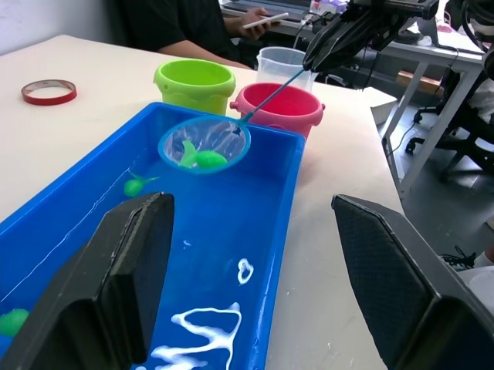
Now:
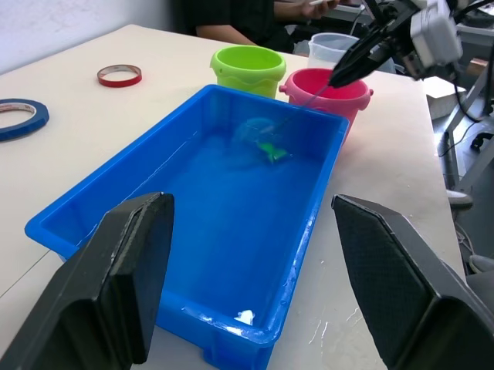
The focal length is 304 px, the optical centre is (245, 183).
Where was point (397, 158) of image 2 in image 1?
[351, 171]
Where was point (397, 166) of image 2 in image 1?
[352, 180]
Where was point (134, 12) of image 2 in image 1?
[67, 22]
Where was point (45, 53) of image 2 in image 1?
out of view
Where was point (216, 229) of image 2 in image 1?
[171, 267]
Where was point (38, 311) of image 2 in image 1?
on the gripper
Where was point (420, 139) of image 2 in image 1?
[369, 151]
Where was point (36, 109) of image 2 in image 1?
out of view
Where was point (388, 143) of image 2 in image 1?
[341, 156]
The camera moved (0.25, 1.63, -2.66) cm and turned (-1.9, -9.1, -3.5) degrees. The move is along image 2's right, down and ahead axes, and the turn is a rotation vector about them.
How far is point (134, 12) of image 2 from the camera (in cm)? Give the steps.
In image 1: (67, 22)
Lens distortion: small
Without the rotation = (67, 22) rotated by (1.9, 9.1, 3.5) degrees = (134, 13)
Disparity in y = 13 - 12 = 1 px, too small to triangulate
Depth ≈ 84.3 cm
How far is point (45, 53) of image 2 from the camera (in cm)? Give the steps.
In image 1: out of view, so can't triangulate
Depth ≈ 66.5 cm
